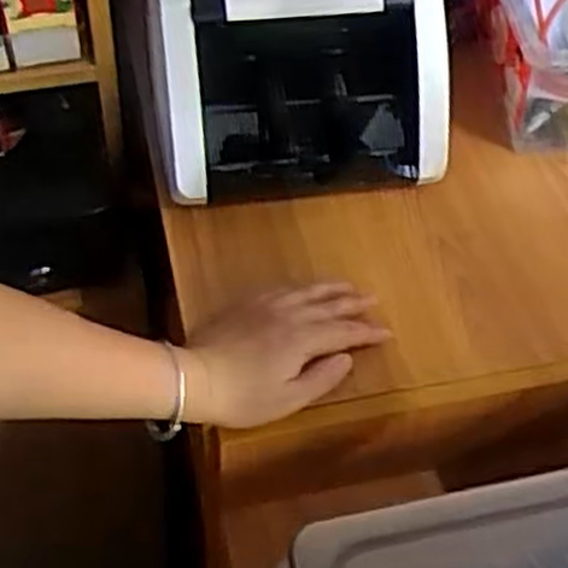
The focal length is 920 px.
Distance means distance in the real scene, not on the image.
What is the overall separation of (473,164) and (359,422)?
10.72 inches

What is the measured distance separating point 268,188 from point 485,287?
0.185 meters

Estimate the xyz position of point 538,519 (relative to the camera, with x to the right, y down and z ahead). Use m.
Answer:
(0.157, 0.145, 0.583)

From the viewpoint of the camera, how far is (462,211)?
760 millimetres

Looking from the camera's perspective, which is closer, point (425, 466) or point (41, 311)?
point (41, 311)

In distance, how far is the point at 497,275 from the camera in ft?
2.330

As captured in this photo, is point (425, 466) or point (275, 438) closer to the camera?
point (275, 438)

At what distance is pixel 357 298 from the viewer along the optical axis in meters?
0.676

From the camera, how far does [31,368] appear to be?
50.7 centimetres

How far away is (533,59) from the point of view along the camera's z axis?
714mm

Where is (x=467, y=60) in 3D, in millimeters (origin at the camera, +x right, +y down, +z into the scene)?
(176, -214, 871)

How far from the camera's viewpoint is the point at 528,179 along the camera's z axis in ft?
2.539

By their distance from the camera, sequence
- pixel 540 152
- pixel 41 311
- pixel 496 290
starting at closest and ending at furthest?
pixel 41 311 < pixel 496 290 < pixel 540 152

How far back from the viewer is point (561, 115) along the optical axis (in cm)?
78.0

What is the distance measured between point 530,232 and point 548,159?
85 mm

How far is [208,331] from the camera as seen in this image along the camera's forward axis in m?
0.635

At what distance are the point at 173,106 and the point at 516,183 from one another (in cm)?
29.4

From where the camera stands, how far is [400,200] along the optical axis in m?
0.756

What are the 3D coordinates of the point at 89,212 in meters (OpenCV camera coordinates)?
(-0.163, -0.060, 0.772)

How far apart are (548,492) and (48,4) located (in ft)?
1.625

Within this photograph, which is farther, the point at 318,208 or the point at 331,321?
the point at 318,208

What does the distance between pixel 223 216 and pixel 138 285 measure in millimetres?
107

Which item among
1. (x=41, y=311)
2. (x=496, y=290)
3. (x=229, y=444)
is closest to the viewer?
(x=41, y=311)
